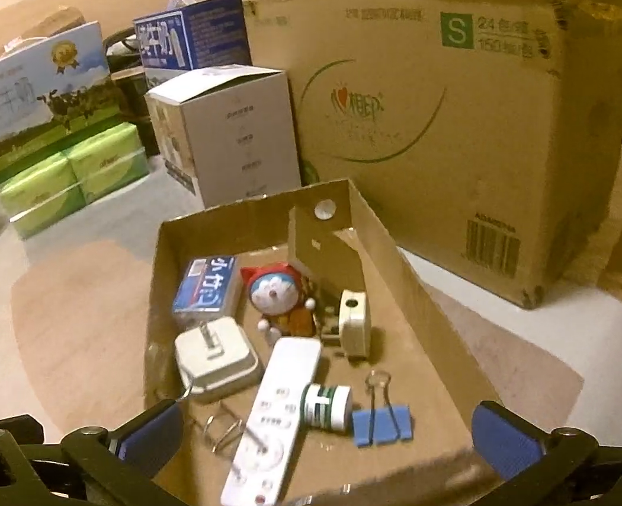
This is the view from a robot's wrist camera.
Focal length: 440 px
Question: When you look at this picture and think about how far things are from the camera, which would you say is nearer, pixel x=245, y=105 or pixel x=109, y=385?
Answer: Pixel x=109, y=385

Question: What is the depth value of pixel x=500, y=227, in mm? A rough figure will do.
Answer: 357 mm

Question: Estimate the real-world distance between pixel x=195, y=501 and pixel x=554, y=103. Give it in mm. A rough figure will do.
Answer: 373 mm

Question: Estimate depth: pixel x=554, y=103. Give it in mm. A rough figure will do.
Answer: 266 mm

Question: From where the camera sits, does pixel x=195, y=501 lie nearer than pixel x=602, y=304?
Answer: Yes

Question: What depth does the camera see pixel x=205, y=206 at, in mm? A rough figure will do.
Answer: 493 mm

